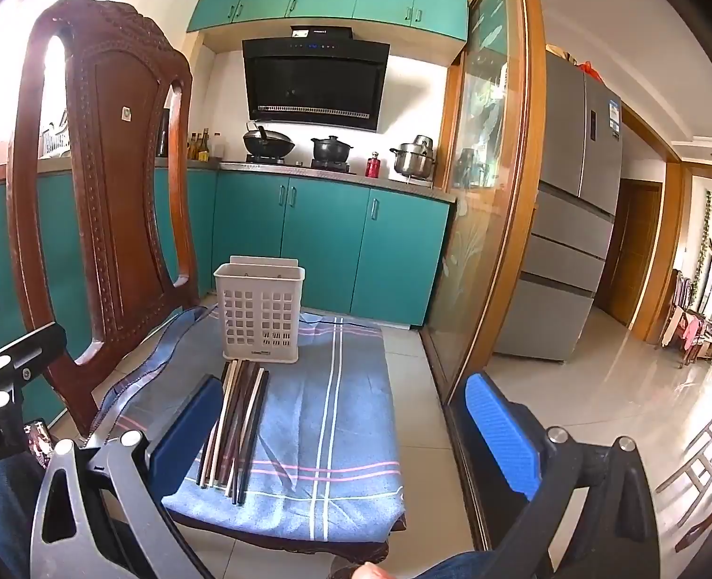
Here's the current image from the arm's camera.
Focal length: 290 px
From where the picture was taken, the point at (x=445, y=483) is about 0.73 metres away.
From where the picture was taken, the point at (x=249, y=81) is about 1.40 metres away.
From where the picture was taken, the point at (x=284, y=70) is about 1.35 metres away.
